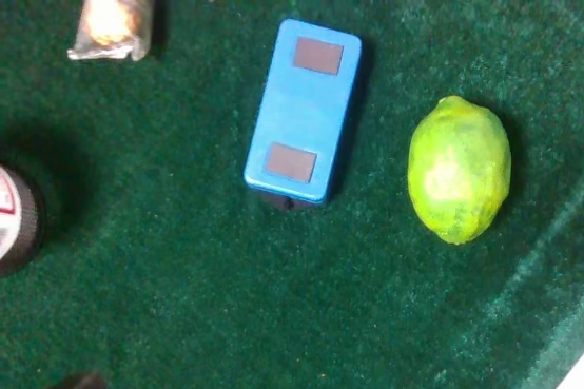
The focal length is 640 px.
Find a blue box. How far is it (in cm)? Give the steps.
Pixel: (314, 60)
Opposite edges: (283, 195), (323, 27)
Size in the image = √((323 - 283)² + (195 - 27)²) = 173 px
Actual size ≈ 11.1 cm
Distance from the camera = focal length · actual size / size in the image = 640 · 11.1 / 173 = 41.1 cm
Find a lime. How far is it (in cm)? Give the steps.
Pixel: (460, 150)
Opposite edges: (459, 97), (459, 244)
Size in the image = 244 - 97 = 147 px
Actual size ≈ 9.0 cm
Distance from the camera = focal length · actual size / size in the image = 640 · 9.0 / 147 = 39.2 cm
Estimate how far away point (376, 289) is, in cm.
43.6
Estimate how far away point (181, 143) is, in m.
0.446
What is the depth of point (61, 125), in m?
0.451
